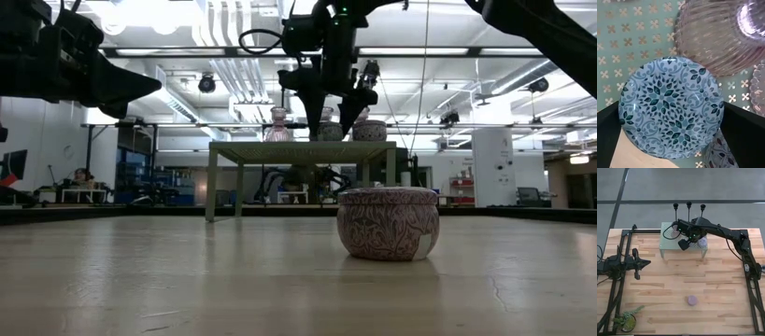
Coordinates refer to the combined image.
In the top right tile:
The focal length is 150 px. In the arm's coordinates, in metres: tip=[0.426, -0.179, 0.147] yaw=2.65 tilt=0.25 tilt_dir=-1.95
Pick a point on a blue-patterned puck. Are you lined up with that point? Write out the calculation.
Blue-patterned puck: pixel (671, 105)
Where the gripper would land: (673, 110)
Gap right in the image ~ -0.003 m
Gap up in the image ~ 0.008 m
Image right, in the arm's axes = (cos(yaw), sin(yaw)) = (cos(2.65), sin(2.65)) = (-0.882, 0.472)
Image up, in the arm's axes = (-sin(yaw), cos(yaw)) = (-0.472, -0.882)
Move = gap right * image right + gap up * image up = -0.003 * (-0.882, 0.472) + 0.008 * (-0.472, -0.882) = (-0.001, -0.008) m
Target = tip + move = (0.426, -0.179) + (-0.001, -0.008) = (0.425, -0.187) m
Distance to move = sqrt((-0.001)**2 + (-0.008)**2) = 0.008 m
Lined up (within 0.02 m)? 0.008 < 0.02, so yes
